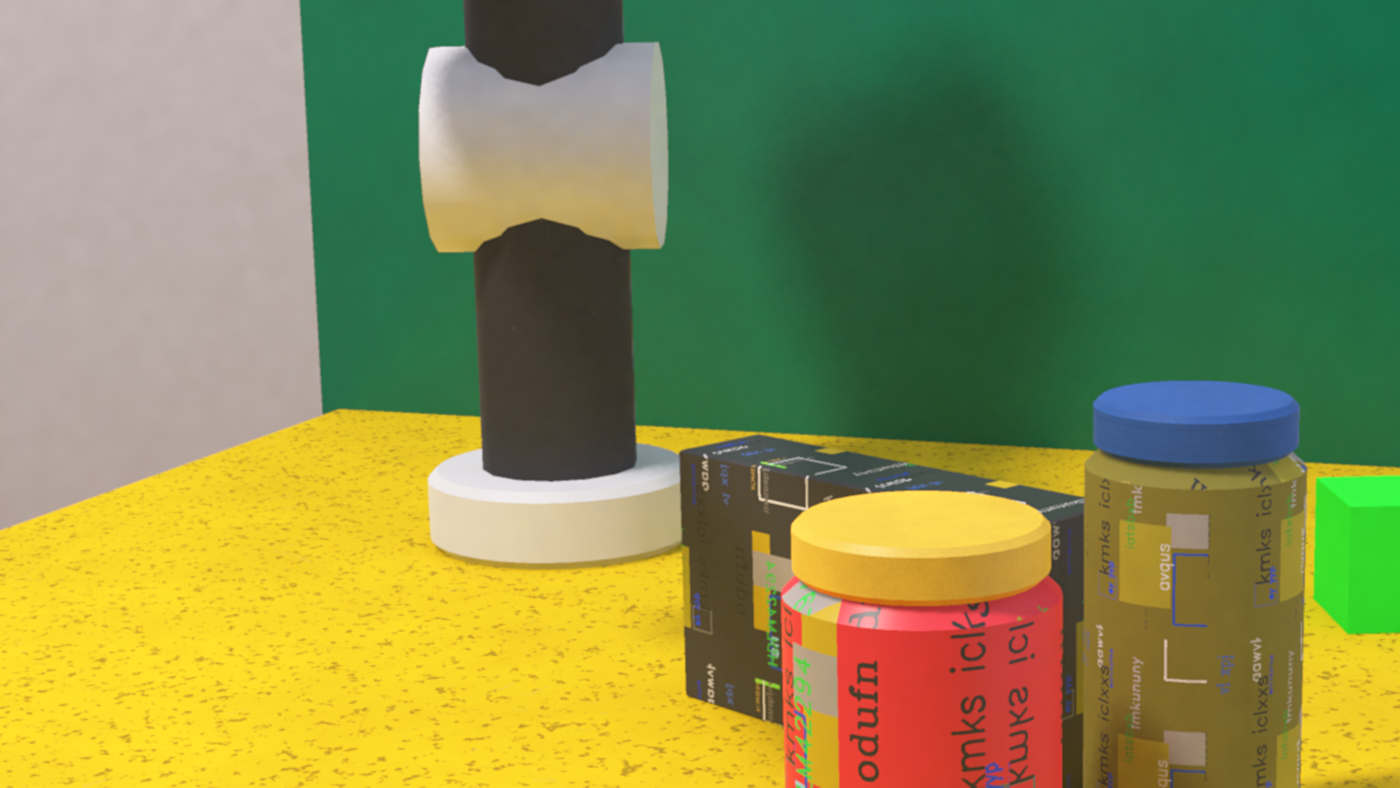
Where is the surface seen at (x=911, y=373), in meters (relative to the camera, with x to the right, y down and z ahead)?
(0.116, -0.011, 1.300)

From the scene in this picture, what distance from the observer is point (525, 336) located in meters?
1.058

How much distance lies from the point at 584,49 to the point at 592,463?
185 mm

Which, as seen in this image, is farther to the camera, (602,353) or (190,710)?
(602,353)

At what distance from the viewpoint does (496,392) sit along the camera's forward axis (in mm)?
1072

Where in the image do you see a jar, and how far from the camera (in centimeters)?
(1194, 588), 66.3 centimeters

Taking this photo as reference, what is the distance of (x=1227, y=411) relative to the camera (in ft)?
2.174

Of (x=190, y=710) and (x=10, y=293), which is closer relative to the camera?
(x=190, y=710)

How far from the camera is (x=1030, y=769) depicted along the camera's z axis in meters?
0.611

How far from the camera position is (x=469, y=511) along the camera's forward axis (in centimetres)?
105.8

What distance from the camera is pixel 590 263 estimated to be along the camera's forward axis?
1.056 meters

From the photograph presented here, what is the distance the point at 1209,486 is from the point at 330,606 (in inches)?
18.08

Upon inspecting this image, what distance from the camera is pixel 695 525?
2.788 ft

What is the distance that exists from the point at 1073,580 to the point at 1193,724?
84 mm

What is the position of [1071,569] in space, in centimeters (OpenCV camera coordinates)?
(11.6, 5.5, 74.1)

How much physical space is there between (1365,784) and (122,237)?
2.427 meters

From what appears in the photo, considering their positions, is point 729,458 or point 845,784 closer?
point 845,784

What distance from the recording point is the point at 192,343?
3.009m
